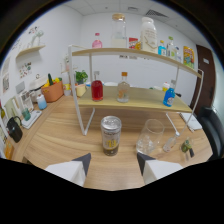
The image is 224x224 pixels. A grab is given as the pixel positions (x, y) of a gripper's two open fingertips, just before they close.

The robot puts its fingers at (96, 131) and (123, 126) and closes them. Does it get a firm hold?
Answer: Yes

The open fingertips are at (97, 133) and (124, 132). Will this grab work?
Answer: Yes

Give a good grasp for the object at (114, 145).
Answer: [[97, 129], [124, 130]]

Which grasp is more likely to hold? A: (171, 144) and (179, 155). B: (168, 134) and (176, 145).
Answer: B

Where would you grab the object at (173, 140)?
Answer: [[166, 136], [180, 142]]

